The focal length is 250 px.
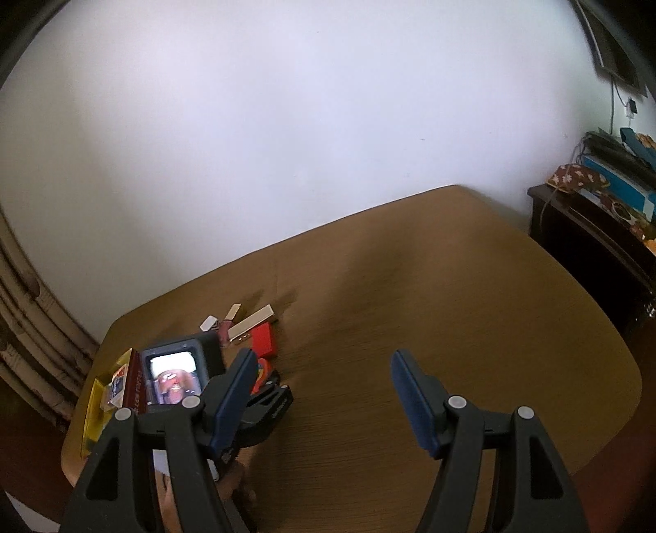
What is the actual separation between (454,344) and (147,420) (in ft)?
0.921

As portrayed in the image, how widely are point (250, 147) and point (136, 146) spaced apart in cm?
30.2

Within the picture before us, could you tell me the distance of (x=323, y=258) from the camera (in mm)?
471

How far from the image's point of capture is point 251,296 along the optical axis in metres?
0.468

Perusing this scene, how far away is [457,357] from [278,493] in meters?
0.241

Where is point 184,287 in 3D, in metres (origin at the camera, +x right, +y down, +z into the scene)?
(-0.397, 0.009, 0.638)

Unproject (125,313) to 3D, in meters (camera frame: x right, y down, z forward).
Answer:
(-0.736, 0.107, 0.715)

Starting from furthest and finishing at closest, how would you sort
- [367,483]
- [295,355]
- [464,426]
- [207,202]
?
[207,202], [295,355], [367,483], [464,426]

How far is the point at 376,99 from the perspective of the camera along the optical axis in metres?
0.410

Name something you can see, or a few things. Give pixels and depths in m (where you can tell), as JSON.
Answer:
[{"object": "white wall", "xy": [287, 123], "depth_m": 0.439}, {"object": "dark side cabinet", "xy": [594, 238]}]

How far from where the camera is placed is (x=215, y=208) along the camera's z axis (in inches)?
21.21

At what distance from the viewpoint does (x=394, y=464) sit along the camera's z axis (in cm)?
18.3

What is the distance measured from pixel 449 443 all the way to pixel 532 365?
0.728 ft

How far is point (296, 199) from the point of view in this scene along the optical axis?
540 mm

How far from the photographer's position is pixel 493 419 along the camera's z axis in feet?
0.214

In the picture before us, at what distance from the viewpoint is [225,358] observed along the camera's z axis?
36.9 centimetres

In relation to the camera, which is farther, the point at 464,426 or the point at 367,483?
the point at 367,483

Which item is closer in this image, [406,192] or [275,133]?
[275,133]
